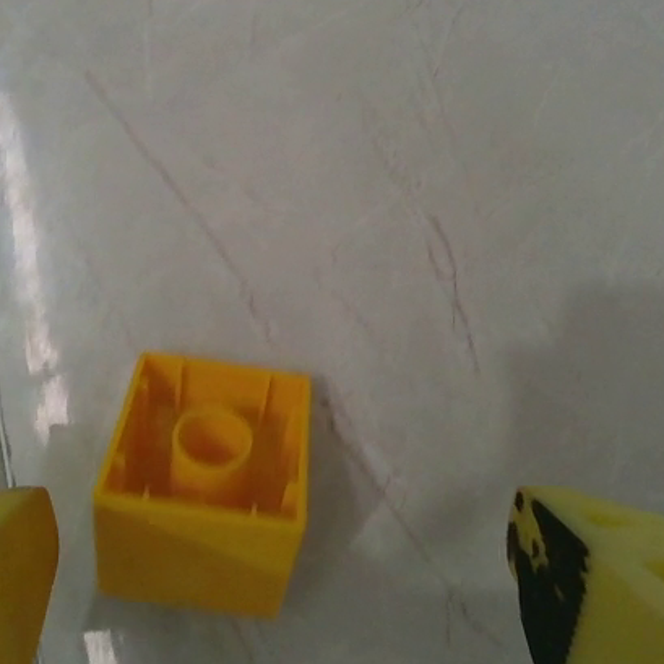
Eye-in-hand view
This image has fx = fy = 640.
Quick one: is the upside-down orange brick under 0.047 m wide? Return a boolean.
true
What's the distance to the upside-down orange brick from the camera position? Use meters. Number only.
0.104
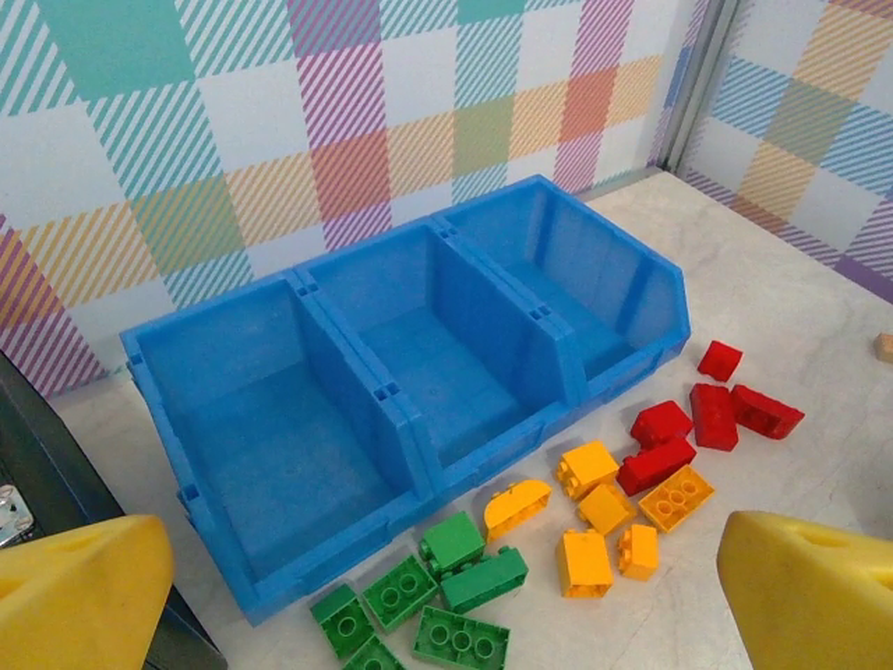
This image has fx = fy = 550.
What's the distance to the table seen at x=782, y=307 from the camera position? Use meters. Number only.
0.648
